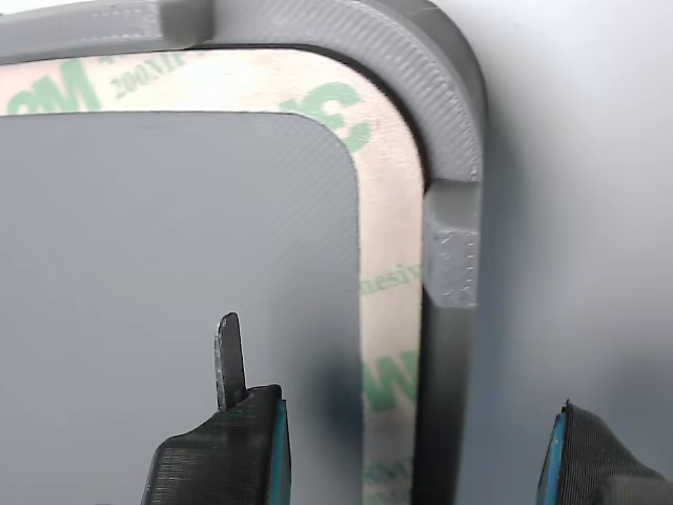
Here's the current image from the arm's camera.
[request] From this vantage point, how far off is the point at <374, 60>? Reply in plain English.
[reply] Relative to the camera, the point at <374, 60> sits at a depth of 0.109 m.
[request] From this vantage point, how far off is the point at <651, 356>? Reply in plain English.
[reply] Relative to the camera, the point at <651, 356> sits at a depth of 0.180 m.
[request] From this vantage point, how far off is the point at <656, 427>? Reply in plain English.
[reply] Relative to the camera, the point at <656, 427> sits at a depth of 0.190 m.
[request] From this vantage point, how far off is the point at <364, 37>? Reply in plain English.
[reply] Relative to the camera, the point at <364, 37> sits at a depth of 0.107 m.
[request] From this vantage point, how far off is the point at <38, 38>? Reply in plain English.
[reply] Relative to the camera, the point at <38, 38> sits at a depth of 0.097 m.
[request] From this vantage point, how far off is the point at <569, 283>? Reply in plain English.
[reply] Relative to the camera, the point at <569, 283> sits at a depth of 0.176 m.
